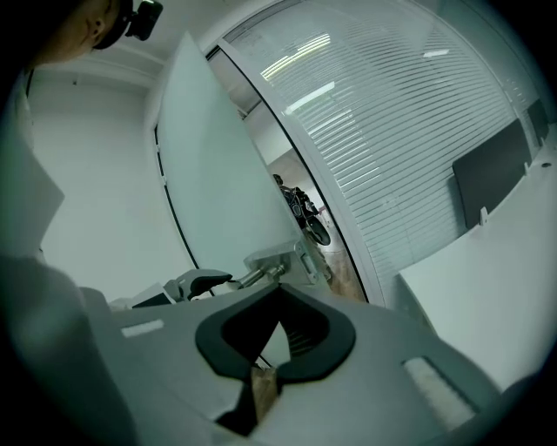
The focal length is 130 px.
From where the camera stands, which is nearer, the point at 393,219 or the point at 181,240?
the point at 393,219

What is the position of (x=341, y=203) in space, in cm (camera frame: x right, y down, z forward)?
(18.7, -5.2, 37.7)

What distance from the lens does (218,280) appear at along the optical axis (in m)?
0.241

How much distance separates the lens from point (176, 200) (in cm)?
72.5

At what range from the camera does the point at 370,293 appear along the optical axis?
0.385m

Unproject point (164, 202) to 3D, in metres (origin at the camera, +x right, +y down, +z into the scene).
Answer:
(-0.836, -0.131, 0.770)

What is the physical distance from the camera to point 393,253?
353mm

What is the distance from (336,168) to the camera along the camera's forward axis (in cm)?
37.6

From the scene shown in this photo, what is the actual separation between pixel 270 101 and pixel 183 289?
0.610 meters

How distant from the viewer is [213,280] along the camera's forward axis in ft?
0.771

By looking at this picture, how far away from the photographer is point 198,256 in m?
0.723

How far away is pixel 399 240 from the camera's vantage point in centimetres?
34.0

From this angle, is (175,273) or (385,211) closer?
(385,211)

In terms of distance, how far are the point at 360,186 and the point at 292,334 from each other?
16.33 inches

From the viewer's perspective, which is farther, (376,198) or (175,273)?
(175,273)

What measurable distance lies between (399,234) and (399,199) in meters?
0.112

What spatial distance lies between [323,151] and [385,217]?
28.9 cm
